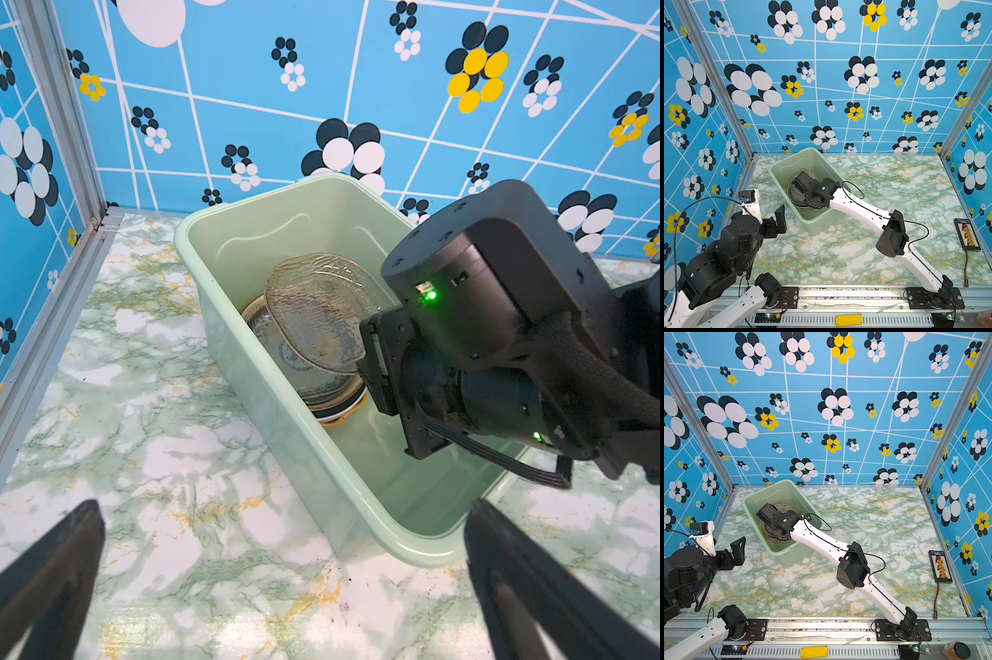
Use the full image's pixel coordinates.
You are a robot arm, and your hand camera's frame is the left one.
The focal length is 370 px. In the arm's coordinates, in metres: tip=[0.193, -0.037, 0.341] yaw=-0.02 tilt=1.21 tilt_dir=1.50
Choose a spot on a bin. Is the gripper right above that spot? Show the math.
Bin: pixel (246, 240)
Where the gripper would land: (229, 629)
Offset right in the image ≈ -0.013 m, ignoring height (the point only appears right of the landing spot because of the viewpoint)
Offset up in the image ≈ 0.343 m
Image right, in the arm's axes = (cos(yaw), sin(yaw)) = (cos(-0.02), sin(-0.02)) = (1.000, -0.020)
Image up, in the arm's axes = (-sin(yaw), cos(yaw)) = (0.020, 1.000)
Move = offset right × image right + offset up × image up = -0.013 × (1.000, -0.020) + 0.343 × (0.020, 1.000) = (-0.006, 0.343) m
Goal = tip + move = (0.193, -0.037) + (-0.006, 0.343) = (0.187, 0.306) m
Distance to move = √((-0.006)² + 0.343²) = 0.343 m
Lined up (within 0.02 m)? 0.343 ≥ 0.02, so no
